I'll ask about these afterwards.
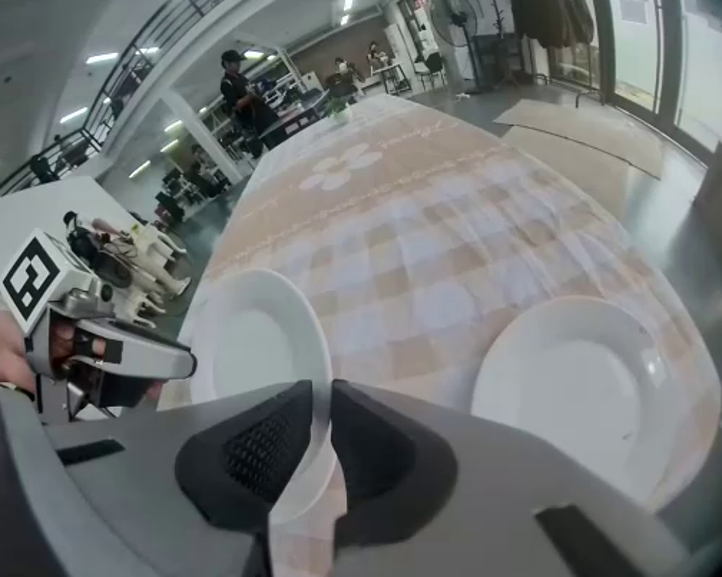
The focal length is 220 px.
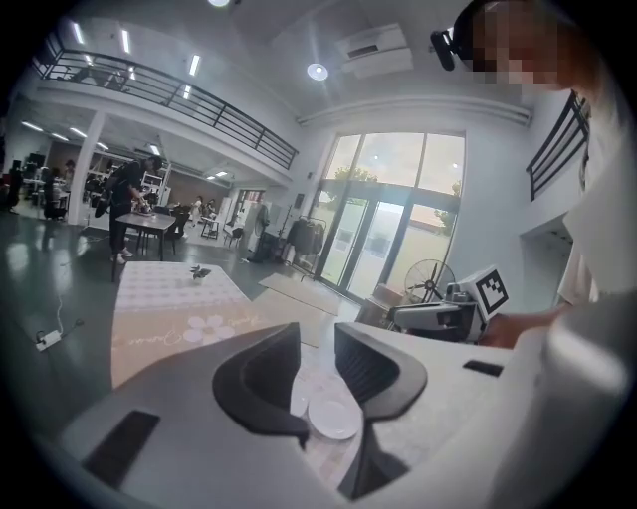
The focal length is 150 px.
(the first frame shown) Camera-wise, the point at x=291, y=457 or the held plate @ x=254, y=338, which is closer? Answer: the point at x=291, y=457
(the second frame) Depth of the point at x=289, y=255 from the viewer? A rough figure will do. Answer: 4.3 m
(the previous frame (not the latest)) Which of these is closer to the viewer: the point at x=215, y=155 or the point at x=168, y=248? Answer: the point at x=168, y=248
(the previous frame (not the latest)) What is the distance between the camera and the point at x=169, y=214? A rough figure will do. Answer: 3.5 m
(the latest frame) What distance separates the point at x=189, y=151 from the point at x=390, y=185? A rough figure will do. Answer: 5.2 m
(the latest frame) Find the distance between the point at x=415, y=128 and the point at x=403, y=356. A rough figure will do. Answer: 4.7 m
